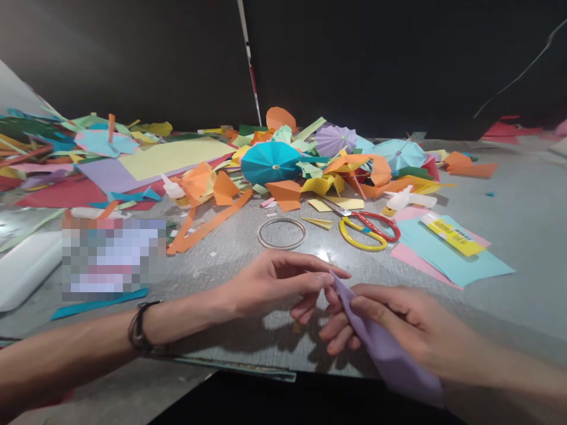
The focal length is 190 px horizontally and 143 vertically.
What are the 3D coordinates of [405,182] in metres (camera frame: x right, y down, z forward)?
(0.273, -0.090, 0.411)

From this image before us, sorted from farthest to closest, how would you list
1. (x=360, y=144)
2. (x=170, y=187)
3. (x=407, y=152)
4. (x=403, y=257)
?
(x=360, y=144) > (x=407, y=152) > (x=170, y=187) > (x=403, y=257)

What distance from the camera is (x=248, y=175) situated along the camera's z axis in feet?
1.349

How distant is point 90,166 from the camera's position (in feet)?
1.815

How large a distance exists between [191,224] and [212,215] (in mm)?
43

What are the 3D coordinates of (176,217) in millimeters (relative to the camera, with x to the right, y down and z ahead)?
(-212, 13, 394)

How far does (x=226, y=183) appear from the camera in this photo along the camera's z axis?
39.9 cm

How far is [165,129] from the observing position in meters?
0.764

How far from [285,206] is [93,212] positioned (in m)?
0.372

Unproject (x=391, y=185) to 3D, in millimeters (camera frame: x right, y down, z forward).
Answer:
(243, -80, 414)

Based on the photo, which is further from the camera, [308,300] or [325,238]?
[325,238]

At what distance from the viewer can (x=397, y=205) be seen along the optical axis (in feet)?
1.079

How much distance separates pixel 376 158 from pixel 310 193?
0.170 metres

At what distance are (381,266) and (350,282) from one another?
63mm

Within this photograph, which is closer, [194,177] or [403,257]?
[403,257]

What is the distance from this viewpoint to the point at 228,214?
39.8 centimetres

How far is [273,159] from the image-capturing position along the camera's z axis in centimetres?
39.8

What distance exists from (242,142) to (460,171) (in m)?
0.638

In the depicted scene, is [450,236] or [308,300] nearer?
[308,300]

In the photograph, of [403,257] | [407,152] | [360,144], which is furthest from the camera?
[360,144]

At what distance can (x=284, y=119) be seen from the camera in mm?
651

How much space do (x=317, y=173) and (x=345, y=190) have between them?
0.092m

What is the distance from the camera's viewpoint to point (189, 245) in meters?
0.338
